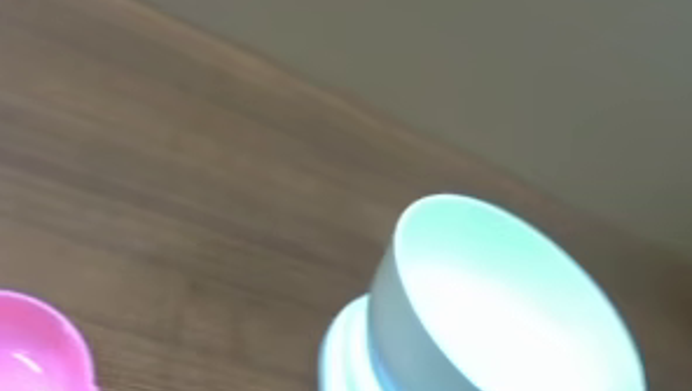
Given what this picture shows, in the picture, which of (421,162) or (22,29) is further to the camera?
(421,162)

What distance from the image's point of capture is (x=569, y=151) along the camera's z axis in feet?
2.451

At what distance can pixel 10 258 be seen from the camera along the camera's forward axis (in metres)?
0.393

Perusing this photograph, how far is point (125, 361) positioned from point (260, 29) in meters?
0.358

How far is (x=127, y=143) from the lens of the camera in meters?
0.498

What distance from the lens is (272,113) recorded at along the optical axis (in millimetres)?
613

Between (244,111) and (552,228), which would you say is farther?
(552,228)

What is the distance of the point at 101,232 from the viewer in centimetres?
43.4

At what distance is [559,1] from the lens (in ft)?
2.122

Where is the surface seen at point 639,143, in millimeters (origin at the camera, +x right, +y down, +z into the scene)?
(298, -52, 746)

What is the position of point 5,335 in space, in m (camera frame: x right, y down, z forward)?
(-0.141, 0.059, 0.331)

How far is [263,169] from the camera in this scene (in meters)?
0.555

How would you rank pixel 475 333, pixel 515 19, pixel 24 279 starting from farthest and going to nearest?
pixel 515 19, pixel 475 333, pixel 24 279

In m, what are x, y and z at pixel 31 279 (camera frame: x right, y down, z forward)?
(-0.153, 0.042, 0.389)

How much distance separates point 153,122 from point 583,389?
329 millimetres

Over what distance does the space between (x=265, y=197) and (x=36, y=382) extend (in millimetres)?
225

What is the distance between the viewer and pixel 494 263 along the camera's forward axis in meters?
0.475

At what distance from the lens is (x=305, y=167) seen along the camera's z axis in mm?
582

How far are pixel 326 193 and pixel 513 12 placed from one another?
0.239 m

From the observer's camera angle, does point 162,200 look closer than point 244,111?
Yes

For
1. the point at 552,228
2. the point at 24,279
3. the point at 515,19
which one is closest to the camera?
the point at 24,279

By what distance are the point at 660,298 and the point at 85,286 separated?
0.570 metres

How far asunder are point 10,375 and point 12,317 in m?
0.026
